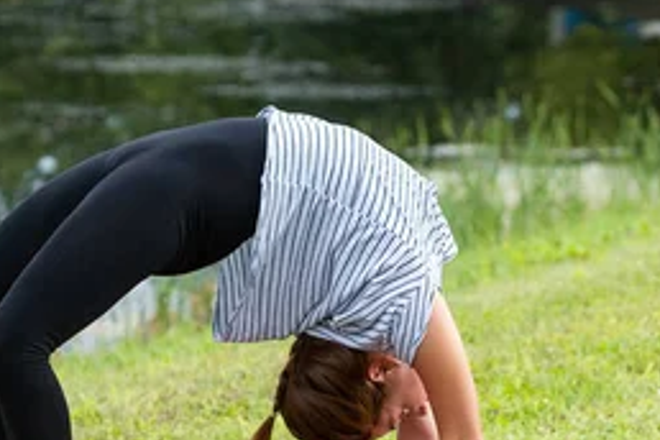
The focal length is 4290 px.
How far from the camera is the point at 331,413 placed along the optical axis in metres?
10.2

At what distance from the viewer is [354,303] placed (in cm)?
1012

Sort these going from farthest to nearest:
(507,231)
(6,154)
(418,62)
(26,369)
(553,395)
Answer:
(418,62), (6,154), (507,231), (553,395), (26,369)

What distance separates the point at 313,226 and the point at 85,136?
22.7 meters

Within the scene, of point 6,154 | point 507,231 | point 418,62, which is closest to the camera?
point 507,231

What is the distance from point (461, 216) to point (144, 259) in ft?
50.4

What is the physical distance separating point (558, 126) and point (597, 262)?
10.4 meters

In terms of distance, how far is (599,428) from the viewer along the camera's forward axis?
1426 centimetres

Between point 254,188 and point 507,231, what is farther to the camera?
point 507,231

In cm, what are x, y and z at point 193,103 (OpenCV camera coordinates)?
(-112, -96, 3520)

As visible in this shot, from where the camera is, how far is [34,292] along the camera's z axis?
9923 millimetres

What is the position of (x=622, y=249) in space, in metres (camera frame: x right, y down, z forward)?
(1.49, 0.15, 21.88)

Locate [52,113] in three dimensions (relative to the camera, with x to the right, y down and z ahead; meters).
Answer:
(-2.23, -0.85, 34.45)

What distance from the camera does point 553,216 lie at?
25870 mm

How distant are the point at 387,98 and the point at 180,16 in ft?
28.3

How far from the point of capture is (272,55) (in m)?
40.7

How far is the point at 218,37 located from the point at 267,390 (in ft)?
86.0

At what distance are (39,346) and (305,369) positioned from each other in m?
0.67

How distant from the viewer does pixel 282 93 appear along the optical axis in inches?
1439

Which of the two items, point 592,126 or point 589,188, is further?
point 592,126

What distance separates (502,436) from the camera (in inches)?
558

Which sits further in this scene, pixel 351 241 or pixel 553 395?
pixel 553 395

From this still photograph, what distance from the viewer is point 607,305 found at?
718 inches
